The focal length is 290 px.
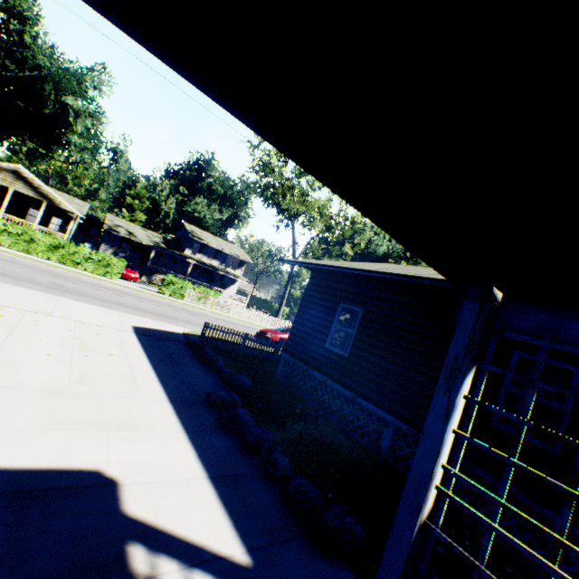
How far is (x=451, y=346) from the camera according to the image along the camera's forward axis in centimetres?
312

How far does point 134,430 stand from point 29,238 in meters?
22.8

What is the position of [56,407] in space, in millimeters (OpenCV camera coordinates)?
(-3763, 1907, 4676)

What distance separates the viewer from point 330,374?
30.6 ft

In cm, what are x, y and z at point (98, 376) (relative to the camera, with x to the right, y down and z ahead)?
(-412, 188, 623)

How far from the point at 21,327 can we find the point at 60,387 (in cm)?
353

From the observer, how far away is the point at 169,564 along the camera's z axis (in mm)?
2867

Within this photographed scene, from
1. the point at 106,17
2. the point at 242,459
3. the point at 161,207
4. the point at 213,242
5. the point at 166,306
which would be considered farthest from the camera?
the point at 161,207

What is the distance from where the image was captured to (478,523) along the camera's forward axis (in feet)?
19.2

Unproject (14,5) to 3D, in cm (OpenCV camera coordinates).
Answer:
(-4001, -4133, 4219)

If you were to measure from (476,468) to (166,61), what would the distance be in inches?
301

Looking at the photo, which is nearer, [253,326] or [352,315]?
[352,315]

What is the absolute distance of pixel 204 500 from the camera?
151 inches

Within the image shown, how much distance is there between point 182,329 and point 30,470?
11067mm

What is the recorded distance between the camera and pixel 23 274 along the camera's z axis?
1378 centimetres

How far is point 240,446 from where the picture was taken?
18.0 feet

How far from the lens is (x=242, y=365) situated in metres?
11.5

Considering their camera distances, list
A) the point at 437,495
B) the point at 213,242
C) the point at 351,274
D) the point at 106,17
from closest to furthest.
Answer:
the point at 106,17
the point at 437,495
the point at 351,274
the point at 213,242

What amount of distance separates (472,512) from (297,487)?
2.49 m

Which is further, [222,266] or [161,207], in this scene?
[161,207]

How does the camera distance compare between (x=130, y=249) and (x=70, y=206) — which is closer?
(x=70, y=206)

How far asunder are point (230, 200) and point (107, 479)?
6361 centimetres

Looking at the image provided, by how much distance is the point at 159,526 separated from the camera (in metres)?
3.23
